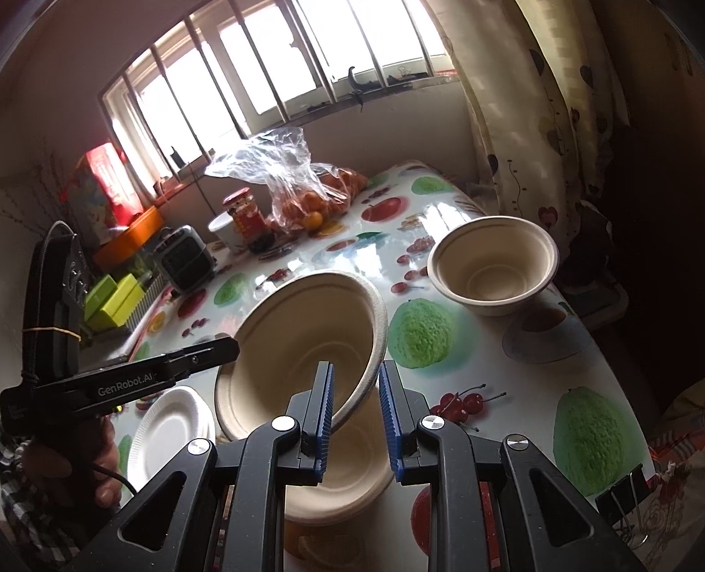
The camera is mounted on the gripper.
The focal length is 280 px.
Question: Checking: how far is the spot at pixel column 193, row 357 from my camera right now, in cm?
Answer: Roughly 15.3 cm from the viewpoint.

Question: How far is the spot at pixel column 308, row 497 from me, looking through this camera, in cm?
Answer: Roughly 16.4 cm.

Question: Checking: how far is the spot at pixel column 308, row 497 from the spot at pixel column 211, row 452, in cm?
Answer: approx 15.3 cm

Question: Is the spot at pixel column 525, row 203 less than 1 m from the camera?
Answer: Yes

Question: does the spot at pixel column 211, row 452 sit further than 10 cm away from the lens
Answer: No

